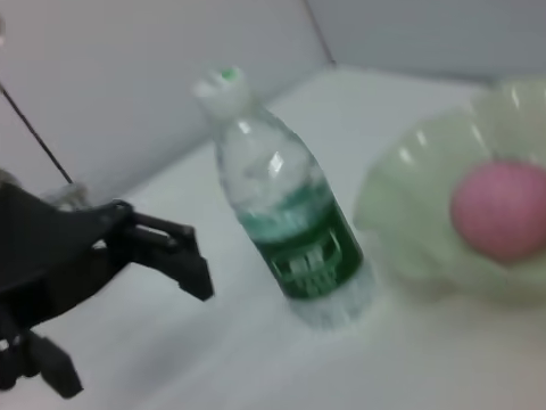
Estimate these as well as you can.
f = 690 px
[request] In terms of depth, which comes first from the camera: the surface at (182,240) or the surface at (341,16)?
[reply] surface at (182,240)
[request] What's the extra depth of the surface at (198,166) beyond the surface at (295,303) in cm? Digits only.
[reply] 35.1
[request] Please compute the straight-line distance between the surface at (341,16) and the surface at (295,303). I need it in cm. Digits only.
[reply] 46.4
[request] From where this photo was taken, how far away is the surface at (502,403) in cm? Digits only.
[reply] 33.8
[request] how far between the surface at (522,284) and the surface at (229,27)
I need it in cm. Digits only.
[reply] 58.3
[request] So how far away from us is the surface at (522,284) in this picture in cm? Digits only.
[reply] 35.2
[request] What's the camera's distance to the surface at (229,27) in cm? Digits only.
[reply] 84.4
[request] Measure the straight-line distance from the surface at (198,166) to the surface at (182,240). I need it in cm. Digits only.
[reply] 43.3
